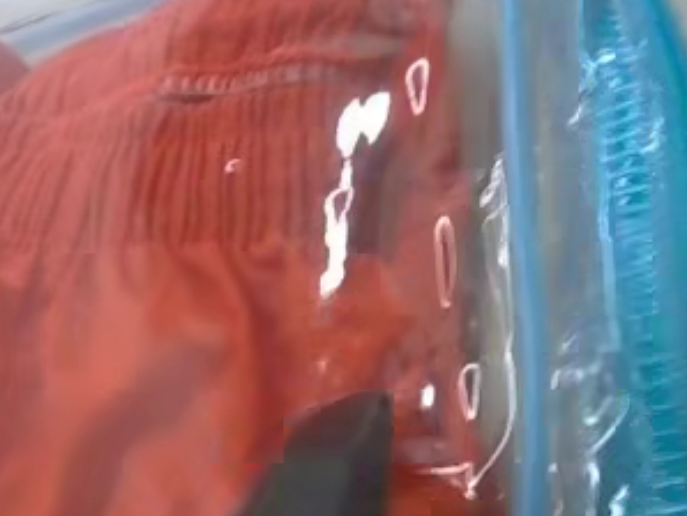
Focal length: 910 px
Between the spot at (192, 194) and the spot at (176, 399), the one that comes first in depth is the spot at (176, 399).
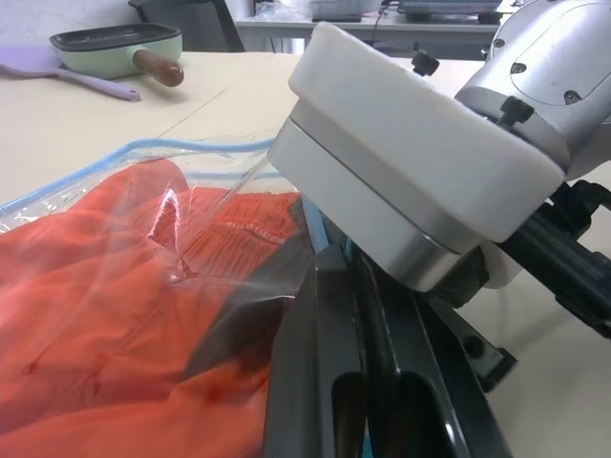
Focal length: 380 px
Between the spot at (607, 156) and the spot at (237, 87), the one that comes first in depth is the spot at (607, 156).
